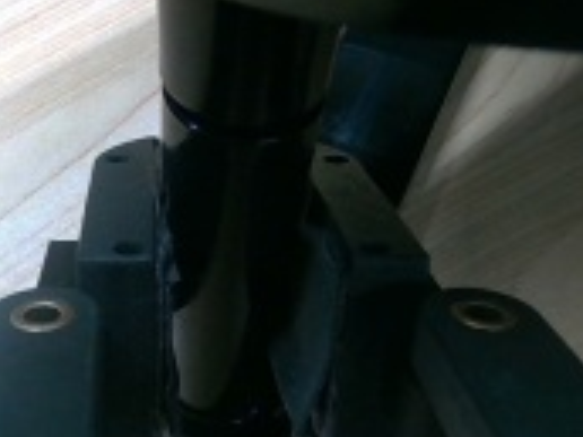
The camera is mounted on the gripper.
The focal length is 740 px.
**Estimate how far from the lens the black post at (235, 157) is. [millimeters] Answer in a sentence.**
I'd say 84 mm.

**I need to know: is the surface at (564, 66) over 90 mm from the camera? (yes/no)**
yes

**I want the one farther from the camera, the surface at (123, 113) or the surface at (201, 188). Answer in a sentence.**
It would be the surface at (123, 113).

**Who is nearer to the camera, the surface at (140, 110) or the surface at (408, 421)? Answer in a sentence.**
That's the surface at (408, 421).

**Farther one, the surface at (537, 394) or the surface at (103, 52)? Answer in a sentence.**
The surface at (103, 52) sits farther back.

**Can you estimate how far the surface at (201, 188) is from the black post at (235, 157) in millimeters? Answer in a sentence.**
It's about 7 mm.

